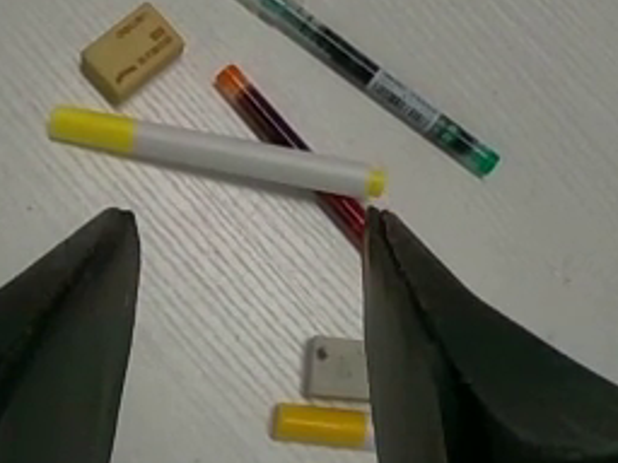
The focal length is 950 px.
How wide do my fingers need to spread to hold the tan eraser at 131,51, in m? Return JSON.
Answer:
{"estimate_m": 0.024}
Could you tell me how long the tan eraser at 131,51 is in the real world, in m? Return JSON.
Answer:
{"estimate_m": 0.037}
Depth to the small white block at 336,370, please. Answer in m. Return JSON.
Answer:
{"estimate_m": 0.332}
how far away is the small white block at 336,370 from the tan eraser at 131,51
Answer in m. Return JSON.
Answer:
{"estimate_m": 0.137}
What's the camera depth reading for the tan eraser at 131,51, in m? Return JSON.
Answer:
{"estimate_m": 0.350}
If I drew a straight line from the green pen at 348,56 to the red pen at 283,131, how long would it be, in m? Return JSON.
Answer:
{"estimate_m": 0.040}
